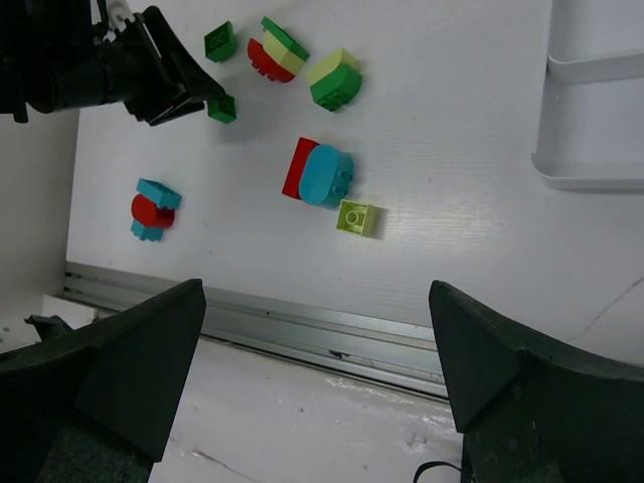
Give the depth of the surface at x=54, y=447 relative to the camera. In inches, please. about 2.8 inches
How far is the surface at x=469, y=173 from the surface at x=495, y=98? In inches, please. about 2.7 inches
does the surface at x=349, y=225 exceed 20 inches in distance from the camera no
